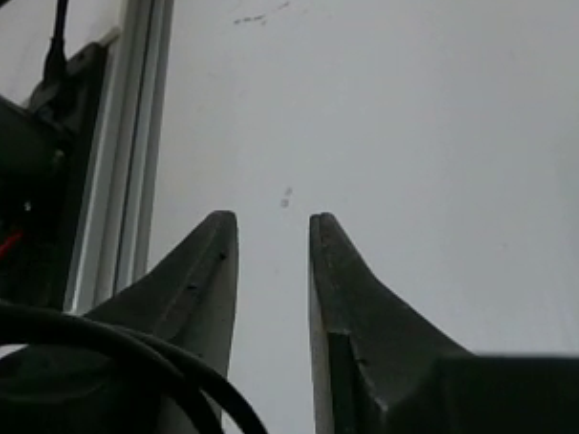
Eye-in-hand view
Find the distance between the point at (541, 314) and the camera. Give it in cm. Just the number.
20.7
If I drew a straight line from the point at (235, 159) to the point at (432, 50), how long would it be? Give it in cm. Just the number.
10.3
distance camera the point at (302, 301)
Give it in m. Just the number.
0.270
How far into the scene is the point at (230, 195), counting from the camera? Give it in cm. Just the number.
32.7
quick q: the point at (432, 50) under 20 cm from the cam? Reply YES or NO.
NO.
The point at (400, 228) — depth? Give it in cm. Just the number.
25.4
